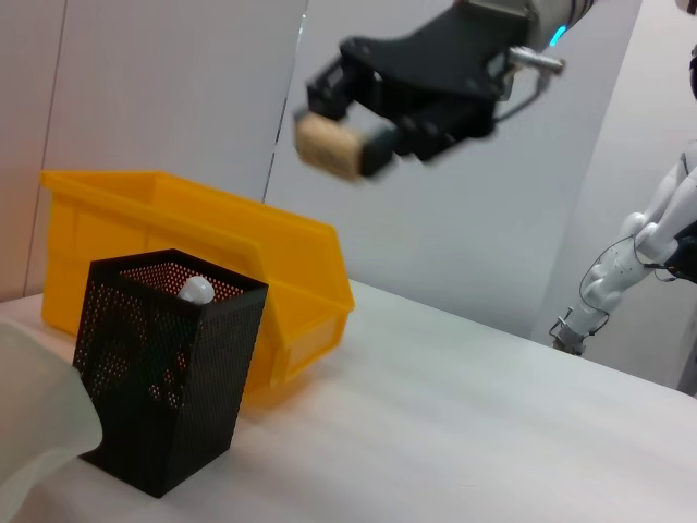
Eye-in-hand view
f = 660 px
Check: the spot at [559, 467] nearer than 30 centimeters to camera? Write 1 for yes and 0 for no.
0
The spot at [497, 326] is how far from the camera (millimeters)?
872 millimeters
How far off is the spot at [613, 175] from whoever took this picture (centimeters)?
231.9 centimeters
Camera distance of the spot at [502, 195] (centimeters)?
84.6 centimeters
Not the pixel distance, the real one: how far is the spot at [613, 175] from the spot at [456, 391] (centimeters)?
196.0 centimeters
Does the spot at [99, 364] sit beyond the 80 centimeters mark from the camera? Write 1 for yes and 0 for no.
0
